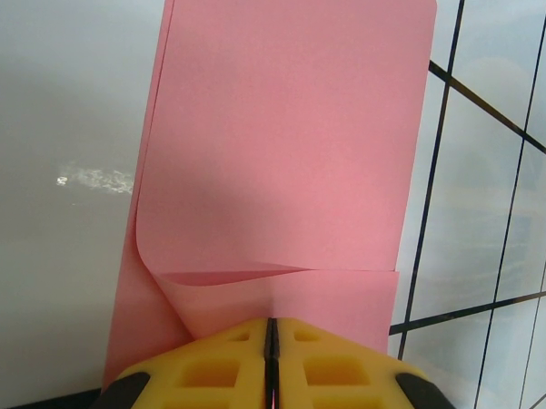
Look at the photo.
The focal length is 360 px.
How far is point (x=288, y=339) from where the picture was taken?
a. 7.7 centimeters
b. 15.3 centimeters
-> a. 7.7 centimeters
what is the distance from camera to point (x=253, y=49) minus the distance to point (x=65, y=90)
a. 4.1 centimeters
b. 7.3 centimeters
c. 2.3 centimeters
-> c. 2.3 centimeters
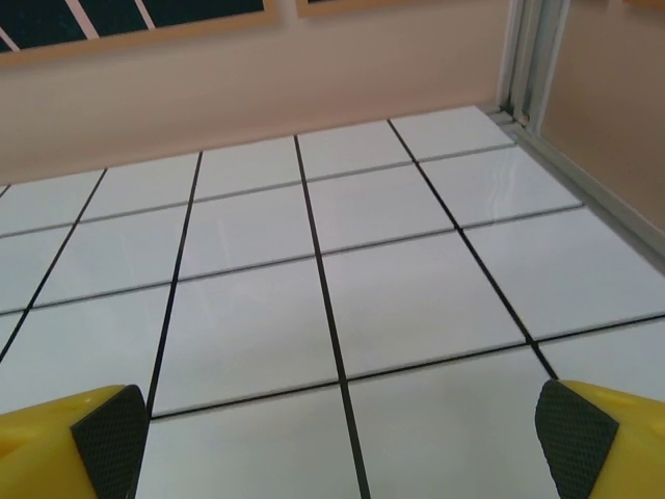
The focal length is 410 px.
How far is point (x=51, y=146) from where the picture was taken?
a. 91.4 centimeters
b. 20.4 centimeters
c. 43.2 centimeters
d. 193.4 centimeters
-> c. 43.2 centimeters
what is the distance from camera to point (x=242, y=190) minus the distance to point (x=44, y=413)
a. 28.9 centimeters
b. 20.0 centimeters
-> a. 28.9 centimeters
